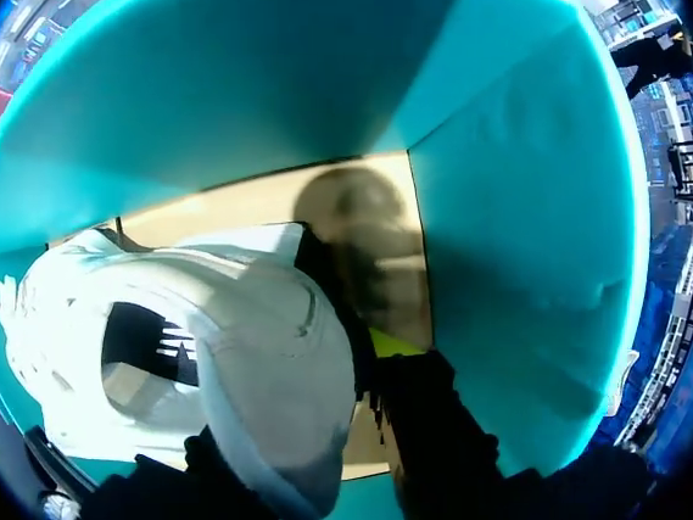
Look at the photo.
Operator: Do you think the spot at (488, 135) or the spot at (328, 146) is closer to the camera? Use a full sentence.
Robot: For the spot at (488, 135) versus the spot at (328, 146), closer to the camera is the spot at (488, 135).
Operator: Which one is closer to the lens, the spot at (196, 38) or the spot at (413, 107), in this image? Use a full sentence.
Robot: Measured from the camera, the closer of the spot at (196, 38) and the spot at (413, 107) is the spot at (196, 38).
Operator: Which one is closer up, the spot at (423, 91) or the spot at (324, 188)? Use a full sentence.
Robot: Of the spot at (324, 188) and the spot at (423, 91), the one nearer the lens is the spot at (423, 91).
Operator: Distance of the spot at (363, 121) from the lens? I need it in inches. A rough figure will do. Use a full sentence.
Robot: The spot at (363, 121) has a depth from the camera of 3 in.
Operator: What is the Euclidean distance between the spot at (363, 121) and the spot at (423, 91)? I need it in inches. A rough figure will do. Use a full sentence.
Robot: A string stretched from the spot at (363, 121) to the spot at (423, 91) would measure 1 in.
